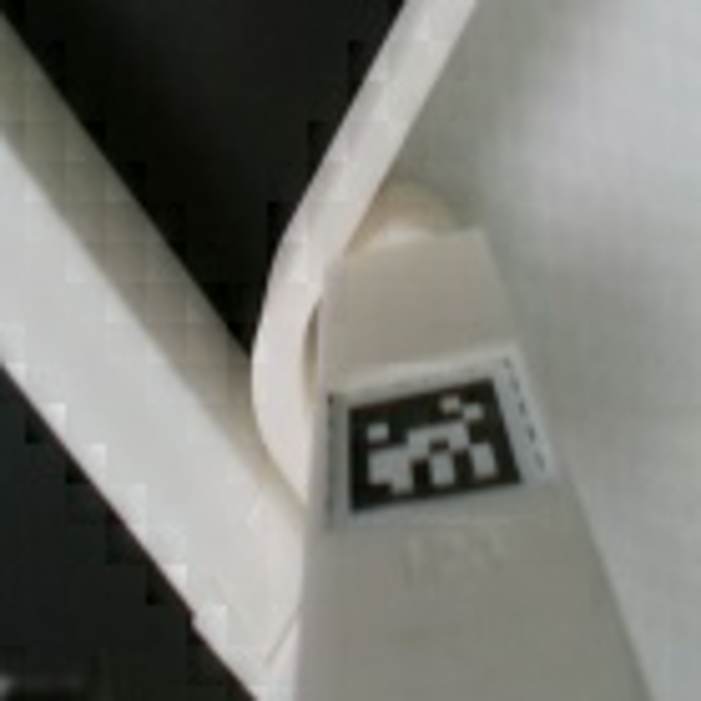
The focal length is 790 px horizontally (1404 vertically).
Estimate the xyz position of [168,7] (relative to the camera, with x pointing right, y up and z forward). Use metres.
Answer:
(-0.038, 0.041, 0.170)

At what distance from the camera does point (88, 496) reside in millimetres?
190

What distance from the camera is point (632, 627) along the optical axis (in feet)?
0.629

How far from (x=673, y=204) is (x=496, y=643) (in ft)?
0.395

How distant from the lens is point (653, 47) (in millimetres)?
168

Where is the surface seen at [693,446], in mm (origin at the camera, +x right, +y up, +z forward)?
(80, -13, 183)

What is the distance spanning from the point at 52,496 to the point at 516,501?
135 mm

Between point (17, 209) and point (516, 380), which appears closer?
point (516, 380)

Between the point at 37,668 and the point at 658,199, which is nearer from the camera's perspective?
the point at 658,199

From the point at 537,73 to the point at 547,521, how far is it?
0.315 feet

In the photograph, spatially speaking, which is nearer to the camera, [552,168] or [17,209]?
[17,209]

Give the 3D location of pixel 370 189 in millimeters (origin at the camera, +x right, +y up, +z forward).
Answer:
(4, 17, 146)

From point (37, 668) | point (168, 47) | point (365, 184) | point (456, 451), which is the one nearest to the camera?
point (456, 451)

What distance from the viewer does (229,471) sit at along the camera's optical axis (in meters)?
0.160

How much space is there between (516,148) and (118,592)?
11.0 cm

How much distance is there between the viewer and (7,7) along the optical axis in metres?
0.171

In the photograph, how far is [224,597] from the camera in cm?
16.4

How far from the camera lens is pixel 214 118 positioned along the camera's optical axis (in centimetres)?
17.4

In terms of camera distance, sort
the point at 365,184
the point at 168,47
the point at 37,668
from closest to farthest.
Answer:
the point at 365,184, the point at 168,47, the point at 37,668

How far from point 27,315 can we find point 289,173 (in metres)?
0.055

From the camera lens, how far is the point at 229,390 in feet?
0.554

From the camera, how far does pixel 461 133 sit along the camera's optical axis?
17.1 cm

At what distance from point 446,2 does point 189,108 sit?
62 millimetres
